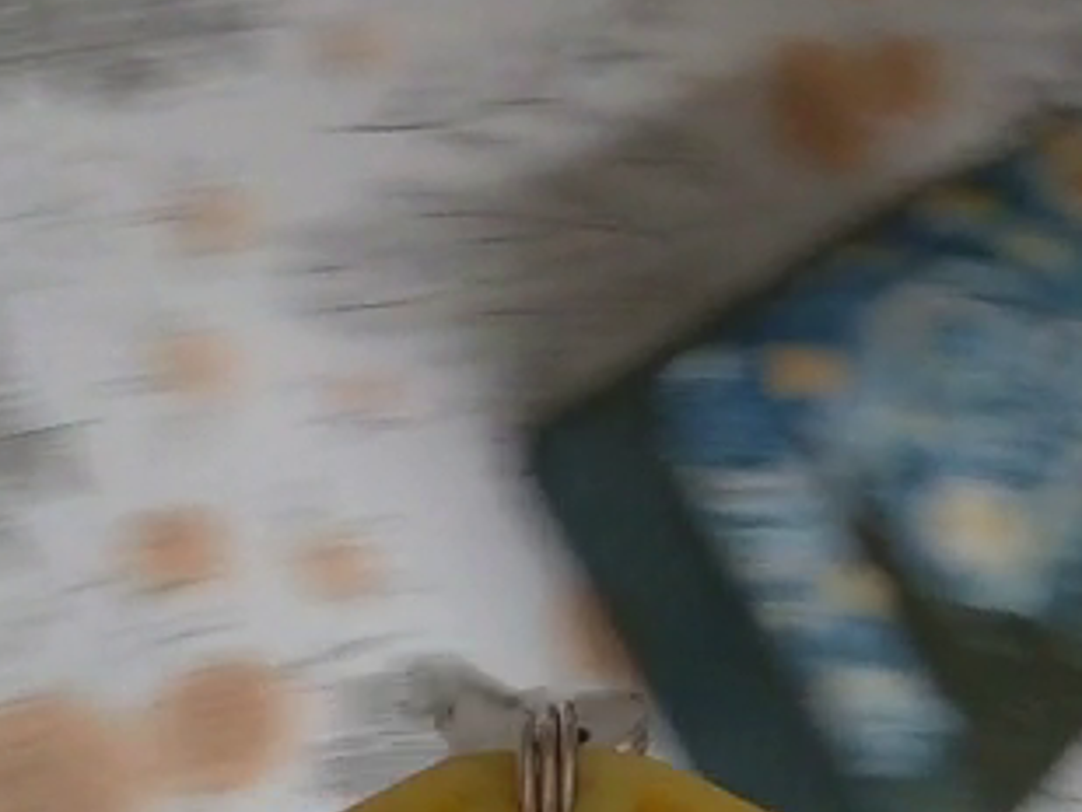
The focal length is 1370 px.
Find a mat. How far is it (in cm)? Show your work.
Location: (926, 498)
Edge pixels: (794, 271), (1081, 735)
Size in pixels = √((1081 - 794)² + (735 - 271)²) = 546 px
Physical size ≈ 12.5 cm
Distance = focal length × physical size / size in pixels = 1370 × 12.5 / 546 = 31.4 cm
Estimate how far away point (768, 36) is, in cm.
42.2
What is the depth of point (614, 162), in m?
0.383
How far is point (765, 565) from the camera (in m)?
0.281
